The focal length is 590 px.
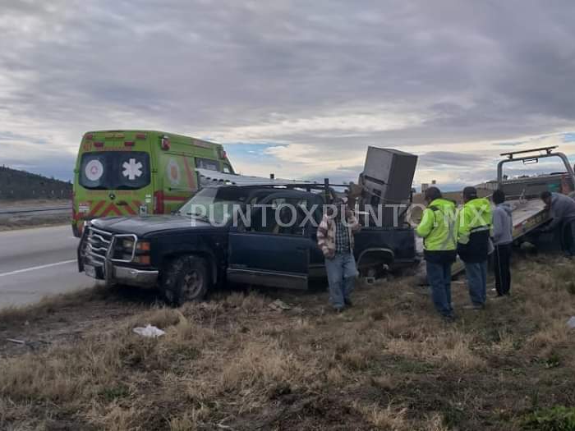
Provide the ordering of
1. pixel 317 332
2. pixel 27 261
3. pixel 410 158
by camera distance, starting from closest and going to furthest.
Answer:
pixel 317 332 → pixel 410 158 → pixel 27 261

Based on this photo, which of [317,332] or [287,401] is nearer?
[287,401]

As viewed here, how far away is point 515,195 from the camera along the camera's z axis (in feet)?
42.3

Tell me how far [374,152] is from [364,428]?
24.4 feet

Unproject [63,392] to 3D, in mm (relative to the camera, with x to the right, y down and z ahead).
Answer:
(-1659, 1322, 4559)

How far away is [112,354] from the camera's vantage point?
5.31 m

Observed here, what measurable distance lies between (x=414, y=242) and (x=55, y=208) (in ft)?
116

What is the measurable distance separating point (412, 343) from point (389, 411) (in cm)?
187

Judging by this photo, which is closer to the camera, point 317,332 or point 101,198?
point 317,332

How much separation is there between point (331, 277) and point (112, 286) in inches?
133

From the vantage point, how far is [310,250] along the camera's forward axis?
839 centimetres

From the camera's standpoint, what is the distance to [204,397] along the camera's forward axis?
4.48m

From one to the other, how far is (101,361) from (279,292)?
13.4 ft

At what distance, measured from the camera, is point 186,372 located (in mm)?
5156

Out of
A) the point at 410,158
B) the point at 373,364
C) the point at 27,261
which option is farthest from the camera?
the point at 27,261

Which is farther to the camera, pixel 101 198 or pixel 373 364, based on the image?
pixel 101 198

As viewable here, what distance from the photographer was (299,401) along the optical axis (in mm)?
4376

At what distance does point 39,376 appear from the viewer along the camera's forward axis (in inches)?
190

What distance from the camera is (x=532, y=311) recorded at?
7023mm

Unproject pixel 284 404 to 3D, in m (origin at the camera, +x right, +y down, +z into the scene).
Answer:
(-0.02, 1.38, 4.34)

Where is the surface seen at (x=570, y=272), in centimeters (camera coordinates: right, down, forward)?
(465, 95, 934)

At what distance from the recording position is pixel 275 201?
865 centimetres

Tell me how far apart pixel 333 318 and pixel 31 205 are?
4467 cm
